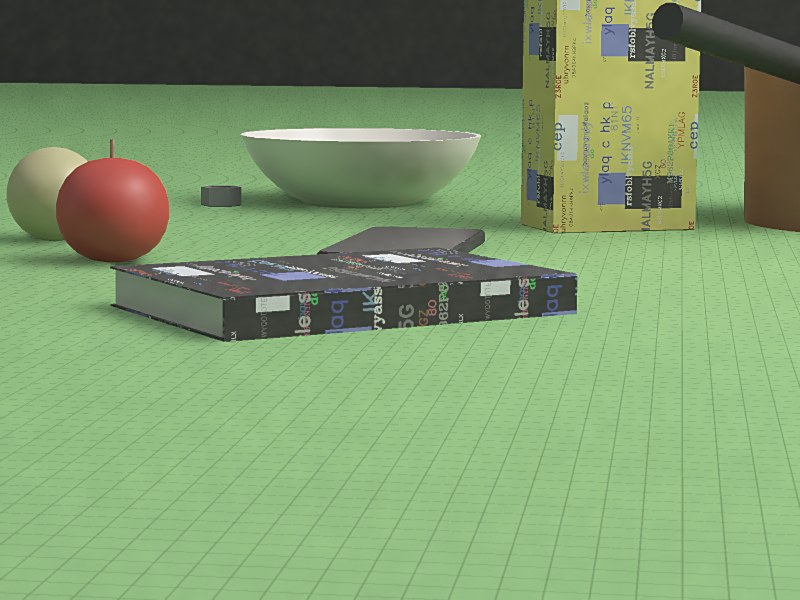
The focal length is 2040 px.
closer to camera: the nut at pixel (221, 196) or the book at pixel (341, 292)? book
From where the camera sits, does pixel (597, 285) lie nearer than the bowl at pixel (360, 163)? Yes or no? yes
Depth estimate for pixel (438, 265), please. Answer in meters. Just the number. 0.97
